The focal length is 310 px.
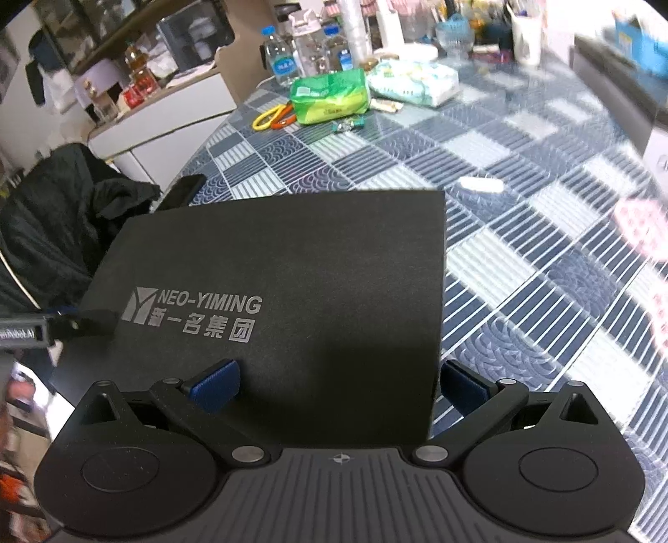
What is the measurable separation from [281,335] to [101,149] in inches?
61.55

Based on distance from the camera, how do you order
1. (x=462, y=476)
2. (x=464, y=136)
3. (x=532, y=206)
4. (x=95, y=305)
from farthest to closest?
(x=464, y=136) → (x=532, y=206) → (x=95, y=305) → (x=462, y=476)

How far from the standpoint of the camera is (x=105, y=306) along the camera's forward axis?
0.202 metres

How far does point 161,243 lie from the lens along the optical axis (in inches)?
8.61

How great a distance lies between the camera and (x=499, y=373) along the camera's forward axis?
228 millimetres

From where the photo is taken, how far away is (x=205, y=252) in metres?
0.196

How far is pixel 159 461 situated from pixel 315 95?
55.3cm

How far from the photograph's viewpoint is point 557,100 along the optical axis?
0.417 metres

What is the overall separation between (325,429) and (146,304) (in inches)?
6.02

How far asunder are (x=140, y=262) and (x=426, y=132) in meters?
0.420

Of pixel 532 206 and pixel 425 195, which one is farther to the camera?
pixel 532 206

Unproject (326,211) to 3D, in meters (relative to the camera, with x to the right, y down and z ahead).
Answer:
(-0.009, -0.046, 0.186)

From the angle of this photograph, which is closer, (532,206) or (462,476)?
(462,476)

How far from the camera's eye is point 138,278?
0.205m

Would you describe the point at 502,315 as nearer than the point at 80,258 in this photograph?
Yes

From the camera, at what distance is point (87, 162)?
475mm

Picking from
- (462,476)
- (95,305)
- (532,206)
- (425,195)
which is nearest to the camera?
(462,476)

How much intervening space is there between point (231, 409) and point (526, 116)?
570 mm

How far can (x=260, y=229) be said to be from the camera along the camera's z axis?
0.630 feet

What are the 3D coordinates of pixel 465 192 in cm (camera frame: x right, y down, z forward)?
(14.8, -11.3, 33.9)

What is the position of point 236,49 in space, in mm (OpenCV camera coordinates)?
(-321, -730, 712)

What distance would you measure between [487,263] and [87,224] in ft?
2.260

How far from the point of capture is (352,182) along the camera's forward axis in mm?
394
